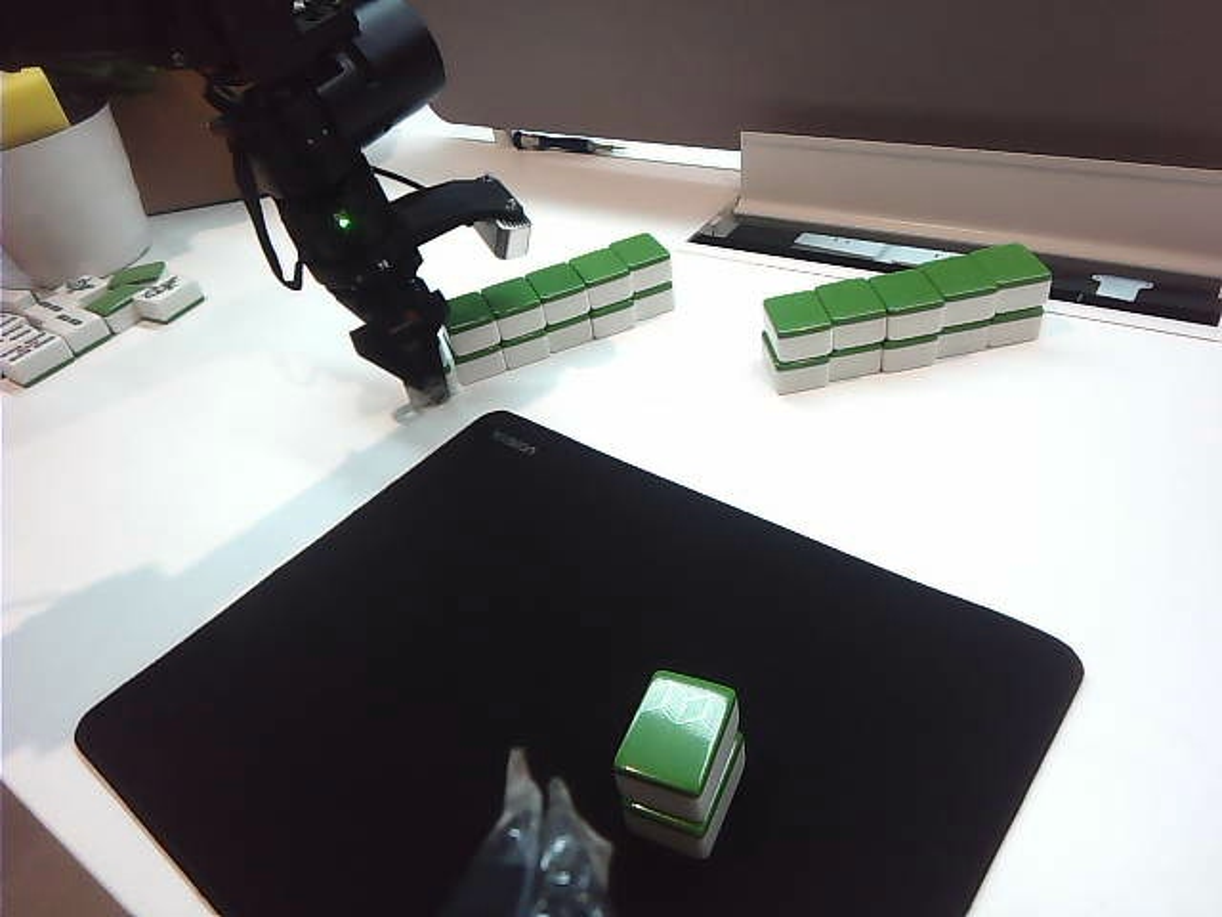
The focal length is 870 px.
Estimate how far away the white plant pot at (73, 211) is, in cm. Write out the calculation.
Physical size ≈ 12.2 cm
Opposite edges: (42, 140), (91, 274)
Apparent size = √((91 − 42)² + (274 − 140)²) = 143 px
Depth = focal length × physical size ÷ apparent size = 870 × 12.2 ÷ 143 = 74.2 cm
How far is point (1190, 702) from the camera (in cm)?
34.3
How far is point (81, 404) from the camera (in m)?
0.653
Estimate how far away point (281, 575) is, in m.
0.469
